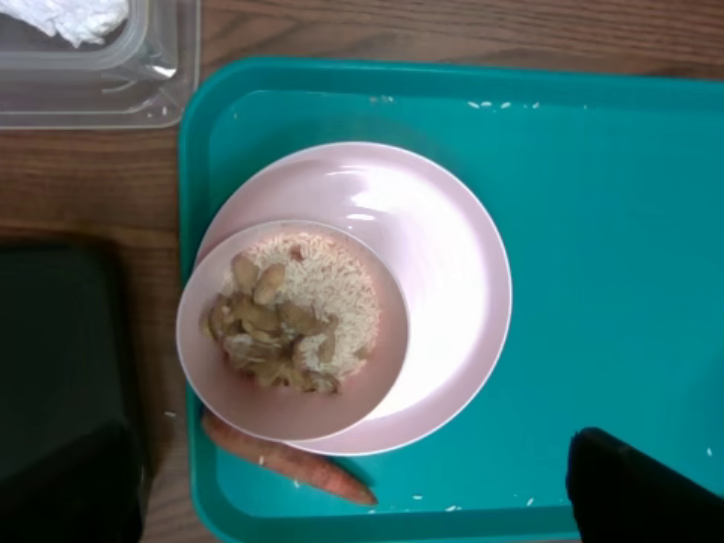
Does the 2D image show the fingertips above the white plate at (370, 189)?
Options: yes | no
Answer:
no
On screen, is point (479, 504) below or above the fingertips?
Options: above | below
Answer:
below
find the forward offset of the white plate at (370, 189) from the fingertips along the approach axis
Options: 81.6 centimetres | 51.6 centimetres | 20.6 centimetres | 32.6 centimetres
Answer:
20.6 centimetres
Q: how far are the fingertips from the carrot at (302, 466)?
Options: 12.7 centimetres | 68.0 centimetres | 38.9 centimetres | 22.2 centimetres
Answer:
22.2 centimetres
